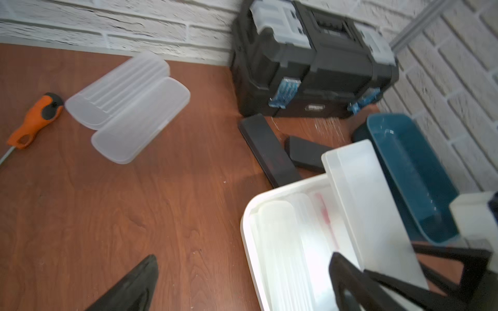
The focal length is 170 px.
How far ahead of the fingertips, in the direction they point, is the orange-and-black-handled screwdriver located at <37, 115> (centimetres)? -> 23
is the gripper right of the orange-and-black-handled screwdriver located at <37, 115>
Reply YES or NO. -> YES
